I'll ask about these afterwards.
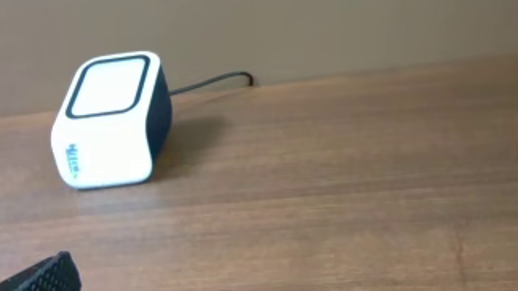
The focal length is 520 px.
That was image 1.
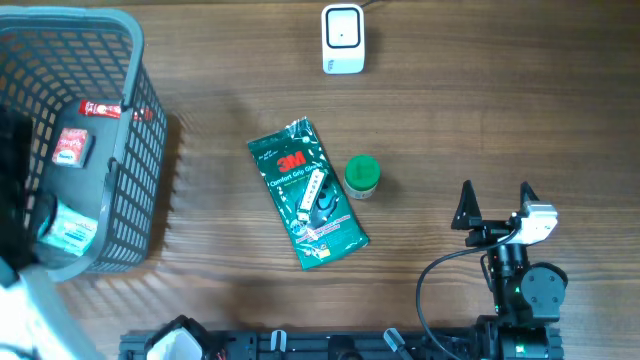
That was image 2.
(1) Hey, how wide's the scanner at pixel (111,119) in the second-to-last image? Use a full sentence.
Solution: The physical width of the scanner at pixel (111,119) in the second-to-last image comes out to 105 mm.
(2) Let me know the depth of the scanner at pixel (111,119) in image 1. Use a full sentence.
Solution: The z-distance from the camera to the scanner at pixel (111,119) in image 1 is 464 mm.
